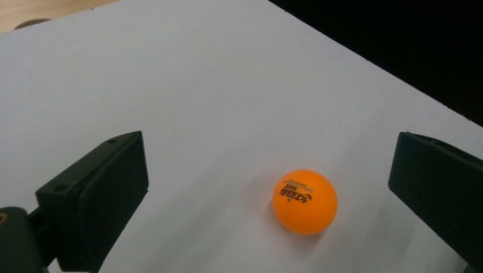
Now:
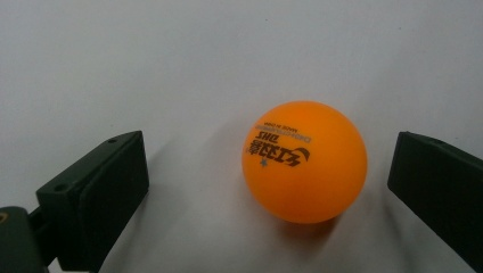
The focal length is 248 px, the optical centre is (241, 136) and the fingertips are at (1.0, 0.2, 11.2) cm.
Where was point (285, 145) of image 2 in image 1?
[300, 192]
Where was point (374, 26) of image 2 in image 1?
[346, 120]
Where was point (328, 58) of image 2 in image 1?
[318, 139]
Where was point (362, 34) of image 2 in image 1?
[339, 125]
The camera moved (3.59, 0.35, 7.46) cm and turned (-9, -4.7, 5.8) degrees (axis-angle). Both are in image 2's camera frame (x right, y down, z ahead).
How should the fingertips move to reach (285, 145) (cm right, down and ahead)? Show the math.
Match in image 1: (300, 192)
Lens distortion: small
Corrected for the turn = (300, 192) rotated by (9, 4.7, -5.8) degrees = (324, 146)
Parallax in x = 324 - 285 = 39 px
Pixels from centre = 324 - 241 = 83 px
Depth = (focal length × move right - pixels from centre × move ahead) / parallax = (248 × 3.59 - 83 × 7.46) / 39 = (890.32 - 619.18) / 39 = 271.14 / 39 = 7.0 cm
Right of the camera = (x - centre x) × depth / focal length = (285 - 241) × 7.0 / 248 = 1.2 cm
Down from the camera = (y - centre y) × depth / focal length = (145 - 136) × 7.0 / 248 = 0.3 cm
From the fingertips = (right, down, depth) - fingertips = (1.2, 0.3, 7.0) - (1.0, 0.2, 11.2) = (0.2, 0.1, -4.2) cm
Between the fingers? maybe
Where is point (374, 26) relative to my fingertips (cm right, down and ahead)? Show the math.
Match in image 1: (346, 120)
Lens distortion: small
Corrected for the turn = (346, 120) rotated by (9, 4.7, -5.8) degrees = (370, 66)
Parallax in y = 66 - 26 = 40 px
Pixels from centre = 66 - 136 = -70 px
Depth = (focal length × move down - pixels from centre × move ahead) / parallax = (248 × 0.35 - (-70) × 7.46) / 40 = (86.8 - (-522.2)) / 40 = 609 / 40 = 15.2 cm
Right of the camera = (x - centre x) × depth / focal length = (374 - 241) × 15.2 / 248 = 8.2 cm
Down from the camera = (y - centre y) × depth / focal length = (26 - 136) × 15.2 / 248 = -6.7 cm
From the fingertips = (right, down, depth) - fingertips = (8.2, -6.7, 15.2) - (1.0, 0.2, 11.2) = (7.2, -6.9, 4.0) cm
Between the fingers? no
